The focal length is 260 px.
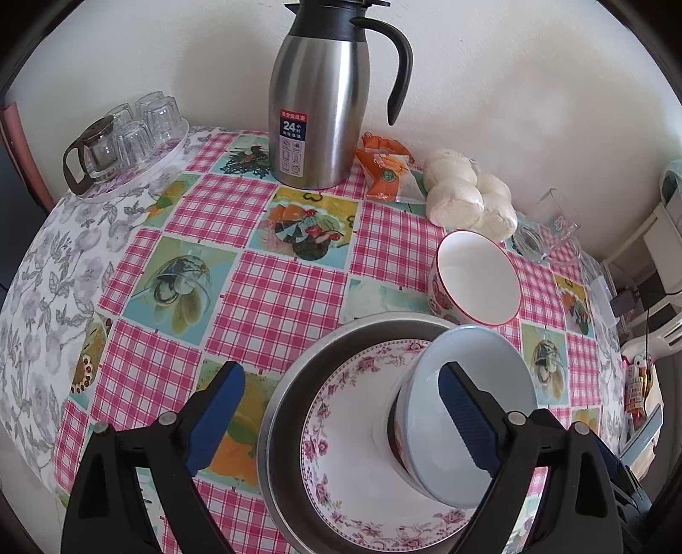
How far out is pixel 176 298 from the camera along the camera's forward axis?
246mm

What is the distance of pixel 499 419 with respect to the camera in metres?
0.070

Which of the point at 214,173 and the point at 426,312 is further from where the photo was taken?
the point at 214,173

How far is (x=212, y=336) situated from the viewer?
23.6 cm

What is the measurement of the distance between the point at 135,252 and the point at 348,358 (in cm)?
29.8

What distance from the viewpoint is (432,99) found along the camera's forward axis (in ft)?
1.082

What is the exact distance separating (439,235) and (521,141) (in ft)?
0.929

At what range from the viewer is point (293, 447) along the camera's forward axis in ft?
0.498

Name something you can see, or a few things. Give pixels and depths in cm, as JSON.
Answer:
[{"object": "steel thermos jug", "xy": [320, 111], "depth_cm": 24.5}]

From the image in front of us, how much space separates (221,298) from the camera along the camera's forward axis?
0.839ft

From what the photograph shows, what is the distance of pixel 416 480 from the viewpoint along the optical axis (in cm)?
10.1

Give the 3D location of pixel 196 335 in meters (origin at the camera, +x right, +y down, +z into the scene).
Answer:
(-0.144, 0.043, 0.233)

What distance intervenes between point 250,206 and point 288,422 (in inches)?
10.41

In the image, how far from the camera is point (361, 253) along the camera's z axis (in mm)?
306

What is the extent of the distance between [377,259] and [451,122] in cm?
30.5

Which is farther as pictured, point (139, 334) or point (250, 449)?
point (139, 334)

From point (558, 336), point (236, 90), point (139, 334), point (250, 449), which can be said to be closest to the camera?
point (250, 449)

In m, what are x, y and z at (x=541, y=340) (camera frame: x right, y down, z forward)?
(0.293, 0.070, 0.292)
